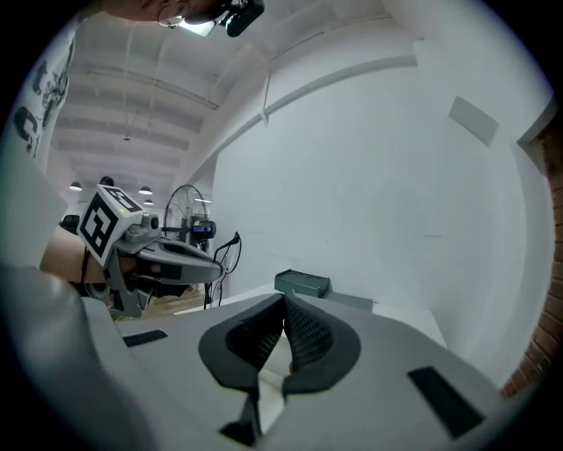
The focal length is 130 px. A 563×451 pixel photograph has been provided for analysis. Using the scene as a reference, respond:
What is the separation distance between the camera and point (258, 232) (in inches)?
40.42

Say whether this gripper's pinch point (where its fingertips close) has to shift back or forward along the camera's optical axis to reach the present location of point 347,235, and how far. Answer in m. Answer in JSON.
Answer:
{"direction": "forward", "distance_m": 0.499}

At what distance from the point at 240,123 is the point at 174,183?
5.50 meters

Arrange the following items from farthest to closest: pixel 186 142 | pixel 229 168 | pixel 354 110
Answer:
1. pixel 186 142
2. pixel 229 168
3. pixel 354 110

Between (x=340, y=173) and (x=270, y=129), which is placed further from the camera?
(x=270, y=129)

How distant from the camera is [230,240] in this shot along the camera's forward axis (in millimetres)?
1312

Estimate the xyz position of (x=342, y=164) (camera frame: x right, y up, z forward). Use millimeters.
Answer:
(315, 321, 636)

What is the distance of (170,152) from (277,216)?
17.424ft

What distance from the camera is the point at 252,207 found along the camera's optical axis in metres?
1.08

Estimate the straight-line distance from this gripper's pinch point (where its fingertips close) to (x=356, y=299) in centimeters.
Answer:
60.5

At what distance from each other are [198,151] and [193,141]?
144.4cm

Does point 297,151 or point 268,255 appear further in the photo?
point 268,255

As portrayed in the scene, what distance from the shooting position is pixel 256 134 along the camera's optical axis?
1.15m

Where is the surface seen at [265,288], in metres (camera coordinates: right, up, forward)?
(-0.099, -0.351, 0.685)

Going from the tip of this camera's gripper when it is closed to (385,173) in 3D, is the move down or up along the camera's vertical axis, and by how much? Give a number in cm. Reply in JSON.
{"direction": "up", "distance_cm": 29.1}

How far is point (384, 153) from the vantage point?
1.639 feet

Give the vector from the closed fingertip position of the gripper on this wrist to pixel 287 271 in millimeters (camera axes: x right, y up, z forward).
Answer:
(30, -225, 650)

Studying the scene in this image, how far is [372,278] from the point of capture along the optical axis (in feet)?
1.69

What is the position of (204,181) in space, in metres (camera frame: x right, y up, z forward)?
(-1.844, 1.022, 2.763)

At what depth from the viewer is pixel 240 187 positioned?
1.24 m

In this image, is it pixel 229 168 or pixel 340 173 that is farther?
pixel 229 168

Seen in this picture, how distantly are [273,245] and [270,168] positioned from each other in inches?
22.91

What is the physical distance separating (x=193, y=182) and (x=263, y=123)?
8.978 feet

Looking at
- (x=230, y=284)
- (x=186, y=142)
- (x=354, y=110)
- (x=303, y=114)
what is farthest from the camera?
(x=186, y=142)

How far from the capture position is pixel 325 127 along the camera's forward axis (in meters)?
0.70

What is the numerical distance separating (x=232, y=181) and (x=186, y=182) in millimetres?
2556

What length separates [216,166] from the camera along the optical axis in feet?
5.62
